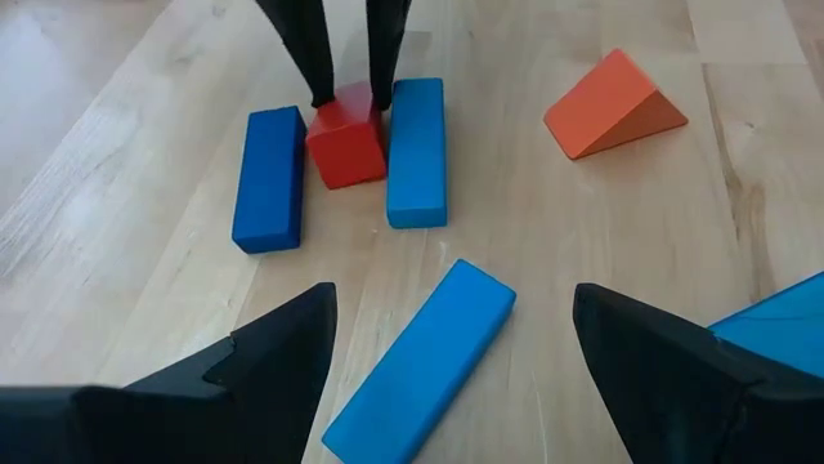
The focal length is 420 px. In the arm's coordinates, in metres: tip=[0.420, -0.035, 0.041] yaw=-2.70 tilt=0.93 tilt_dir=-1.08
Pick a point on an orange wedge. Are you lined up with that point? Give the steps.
Orange wedge: pixel (617, 106)
Going straight down, the gripper lands at: (452, 347)
Gap right in the image ≈ 0.073 m
Gap up in the image ≈ 0.096 m
Image right, in the arm's axes = (cos(yaw), sin(yaw)) = (cos(-2.70), sin(-2.70)) = (-0.904, -0.427)
Image up, in the arm's axes = (-sin(yaw), cos(yaw)) = (0.427, -0.904)
Move = gap right × image right + gap up × image up = 0.073 × (-0.904, -0.427) + 0.096 × (0.427, -0.904) = (-0.025, -0.118) m
New position = tip + move = (0.420, -0.035) + (-0.025, -0.118) = (0.395, -0.153) m
Length of the move = √((-0.025)² + (-0.118)²) = 0.121 m
Lined up (within 0.02 m)? 0.121 ≥ 0.02, so no
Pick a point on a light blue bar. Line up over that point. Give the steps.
Light blue bar: pixel (419, 355)
Going straight down, the gripper lands at: (452, 347)
Gap right in the image ≈ -0.011 m
Gap up in the image ≈ -0.002 m
Image right, in the arm's axes = (cos(yaw), sin(yaw)) = (cos(-2.70), sin(-2.70)) = (-0.904, -0.427)
Image up, in the arm's axes = (-sin(yaw), cos(yaw)) = (0.427, -0.904)
Move = gap right × image right + gap up × image up = -0.011 × (-0.904, -0.427) + (-0.002) × (0.427, -0.904) = (0.009, 0.007) m
New position = tip + move = (0.420, -0.035) + (0.009, 0.007) = (0.429, -0.028) m
Length of the move = √(0.009² + 0.007²) = 0.011 m
Lined up to begin with (within 0.02 m)? 0.011 < 0.02, so yes
